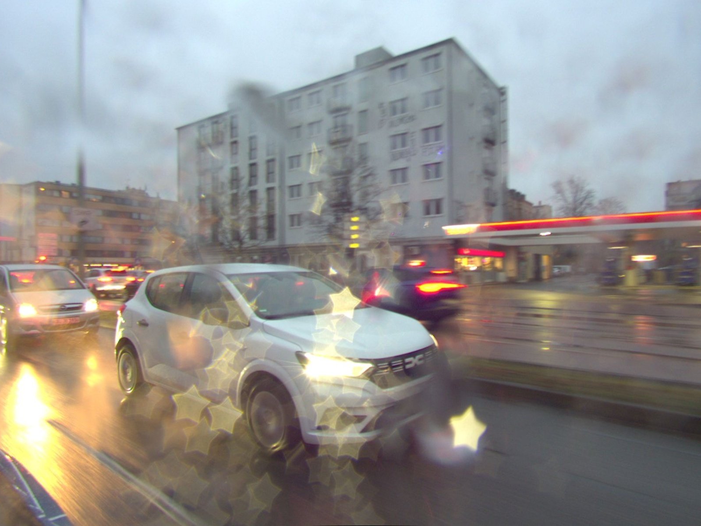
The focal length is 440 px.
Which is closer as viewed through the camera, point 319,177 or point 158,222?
point 158,222

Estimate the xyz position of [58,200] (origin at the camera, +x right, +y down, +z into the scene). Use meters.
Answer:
(-9.06, -1.88, 13.97)

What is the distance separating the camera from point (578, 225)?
26.1 m

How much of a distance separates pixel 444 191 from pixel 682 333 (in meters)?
18.8

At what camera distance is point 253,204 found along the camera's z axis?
46192mm

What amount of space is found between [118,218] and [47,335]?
19.9ft

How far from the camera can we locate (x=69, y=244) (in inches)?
556

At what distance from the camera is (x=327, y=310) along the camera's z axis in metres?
4.57

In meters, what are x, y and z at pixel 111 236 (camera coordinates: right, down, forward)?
(-7.83, -0.87, 14.72)

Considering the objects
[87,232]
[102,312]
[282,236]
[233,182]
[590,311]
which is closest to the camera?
[102,312]

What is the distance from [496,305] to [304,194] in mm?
25499

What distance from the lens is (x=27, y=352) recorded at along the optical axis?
30.5 ft

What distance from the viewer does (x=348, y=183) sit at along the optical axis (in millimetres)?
31965

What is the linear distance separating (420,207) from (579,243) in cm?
1507

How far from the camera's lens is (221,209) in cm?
4113

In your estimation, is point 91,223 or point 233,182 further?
point 233,182

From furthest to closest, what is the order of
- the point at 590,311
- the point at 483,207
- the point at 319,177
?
the point at 319,177 > the point at 483,207 > the point at 590,311

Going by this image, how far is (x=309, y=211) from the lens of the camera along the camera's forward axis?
41423mm

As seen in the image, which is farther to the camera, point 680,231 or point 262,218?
point 262,218

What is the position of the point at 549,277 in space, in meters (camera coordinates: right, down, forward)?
(25.21, 1.77, 54.29)

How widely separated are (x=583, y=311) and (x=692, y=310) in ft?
12.3

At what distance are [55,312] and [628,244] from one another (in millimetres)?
32965

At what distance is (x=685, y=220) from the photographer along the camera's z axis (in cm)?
2296
